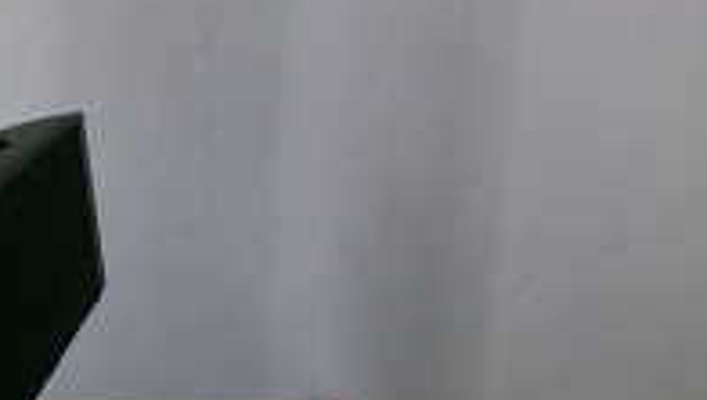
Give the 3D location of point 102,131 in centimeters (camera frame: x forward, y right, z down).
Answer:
(23.7, -7.5, -2.1)

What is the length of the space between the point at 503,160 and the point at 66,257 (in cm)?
15.8

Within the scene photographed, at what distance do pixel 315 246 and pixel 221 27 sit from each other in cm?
7.1

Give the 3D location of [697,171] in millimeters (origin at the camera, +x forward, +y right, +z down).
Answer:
(228, 102, -9)

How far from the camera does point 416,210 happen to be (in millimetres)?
237

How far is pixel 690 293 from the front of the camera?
237 mm

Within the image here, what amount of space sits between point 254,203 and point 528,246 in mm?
84

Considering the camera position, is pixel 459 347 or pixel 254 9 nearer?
pixel 254 9

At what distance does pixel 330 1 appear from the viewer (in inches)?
8.76

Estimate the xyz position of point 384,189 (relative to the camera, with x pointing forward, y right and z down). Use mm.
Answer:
(236, 9, -4)

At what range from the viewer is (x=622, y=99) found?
0.224 m

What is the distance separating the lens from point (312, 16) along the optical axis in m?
0.224

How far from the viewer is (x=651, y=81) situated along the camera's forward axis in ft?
0.729

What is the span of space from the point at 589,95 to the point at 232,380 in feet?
0.462

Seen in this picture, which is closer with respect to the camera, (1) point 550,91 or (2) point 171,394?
(1) point 550,91

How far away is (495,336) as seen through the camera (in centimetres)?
24.5

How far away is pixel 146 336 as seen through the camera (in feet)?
0.828

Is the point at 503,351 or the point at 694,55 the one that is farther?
the point at 503,351

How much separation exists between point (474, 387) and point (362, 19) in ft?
0.390

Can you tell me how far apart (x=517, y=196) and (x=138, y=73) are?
118 millimetres

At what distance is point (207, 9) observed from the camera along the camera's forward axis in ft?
0.739
